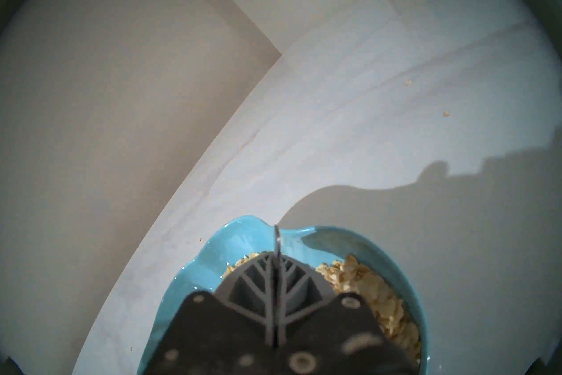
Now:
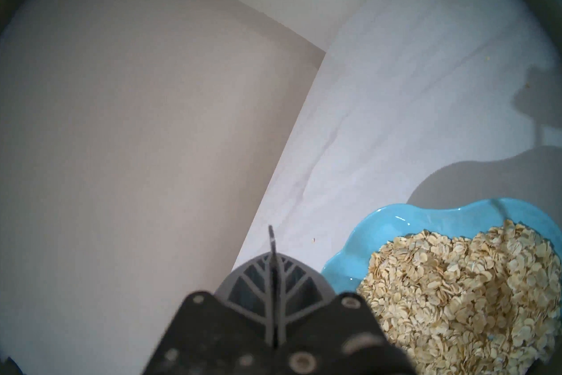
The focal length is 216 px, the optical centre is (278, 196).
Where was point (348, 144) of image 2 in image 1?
[261, 147]
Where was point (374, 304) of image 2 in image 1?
hidden
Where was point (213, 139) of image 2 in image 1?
[141, 111]
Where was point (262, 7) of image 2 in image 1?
out of view
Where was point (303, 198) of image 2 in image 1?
[208, 193]
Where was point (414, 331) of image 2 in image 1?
hidden
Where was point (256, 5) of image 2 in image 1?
out of view
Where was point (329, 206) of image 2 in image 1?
[224, 207]
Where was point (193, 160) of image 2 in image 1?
[113, 129]
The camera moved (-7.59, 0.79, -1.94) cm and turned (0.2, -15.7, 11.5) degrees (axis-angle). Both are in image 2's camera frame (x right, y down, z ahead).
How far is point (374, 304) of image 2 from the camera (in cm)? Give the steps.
Same point in image 1: hidden, so can't triangulate
Depth by eye: about 20.1 cm
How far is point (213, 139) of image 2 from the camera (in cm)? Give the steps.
Same point in image 1: (141, 111)
Lens distortion: too large to triangulate
Depth by eye: about 88.9 cm
